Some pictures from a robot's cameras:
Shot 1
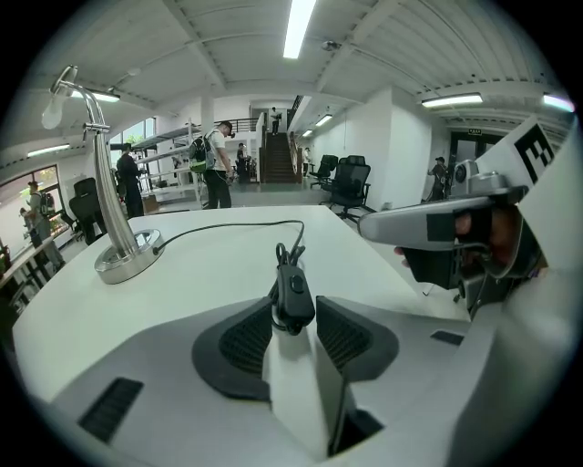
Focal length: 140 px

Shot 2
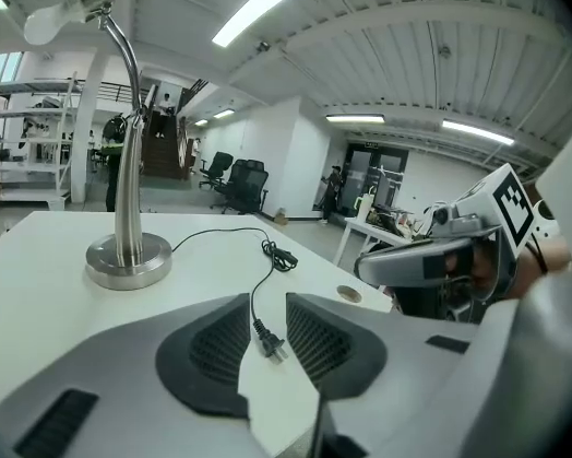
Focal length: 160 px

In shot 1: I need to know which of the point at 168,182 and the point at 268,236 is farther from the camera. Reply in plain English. The point at 168,182 is further.
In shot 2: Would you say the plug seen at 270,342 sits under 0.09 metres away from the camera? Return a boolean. false
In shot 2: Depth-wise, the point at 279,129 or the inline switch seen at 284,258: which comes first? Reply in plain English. Pretty sure it's the inline switch seen at 284,258.
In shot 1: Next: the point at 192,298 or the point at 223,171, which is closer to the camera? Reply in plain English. That would be the point at 192,298.
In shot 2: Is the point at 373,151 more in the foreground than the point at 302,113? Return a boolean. false
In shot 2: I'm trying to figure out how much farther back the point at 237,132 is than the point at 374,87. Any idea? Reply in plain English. Close to 2.13 metres.
